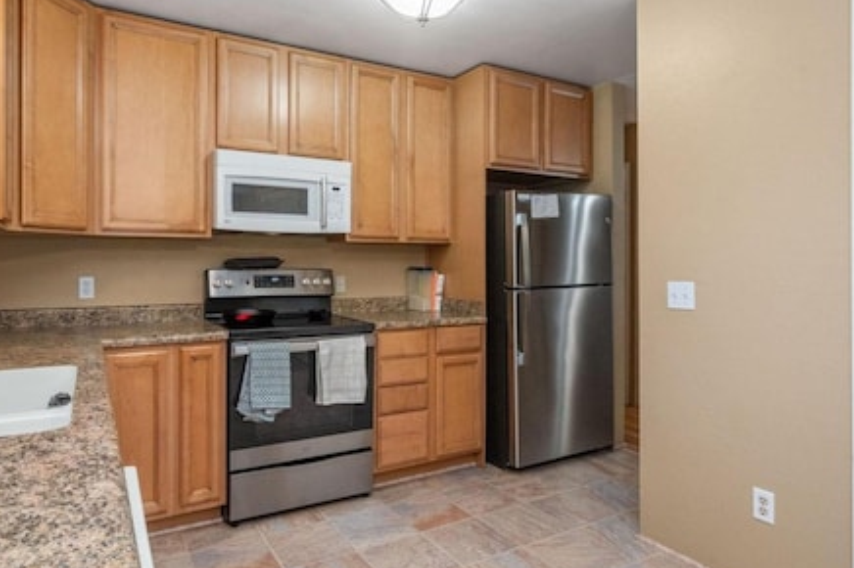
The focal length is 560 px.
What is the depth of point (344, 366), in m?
2.775
